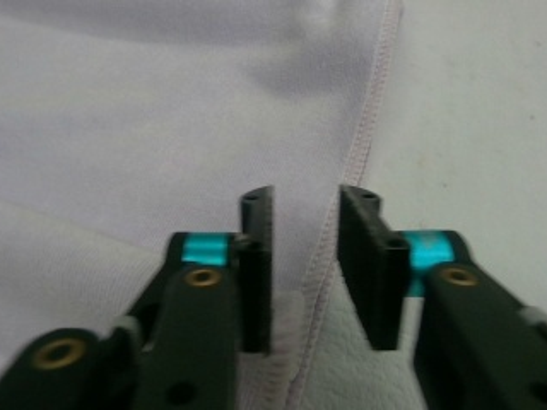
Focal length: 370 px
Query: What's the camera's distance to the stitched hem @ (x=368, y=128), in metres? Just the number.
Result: 0.142
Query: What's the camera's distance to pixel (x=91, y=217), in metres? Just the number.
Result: 0.143
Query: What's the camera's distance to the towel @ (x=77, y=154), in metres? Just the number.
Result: 0.162
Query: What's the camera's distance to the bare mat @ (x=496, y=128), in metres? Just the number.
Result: 0.153
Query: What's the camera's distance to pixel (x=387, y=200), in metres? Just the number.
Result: 0.136
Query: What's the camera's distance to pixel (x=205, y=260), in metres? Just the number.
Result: 0.077
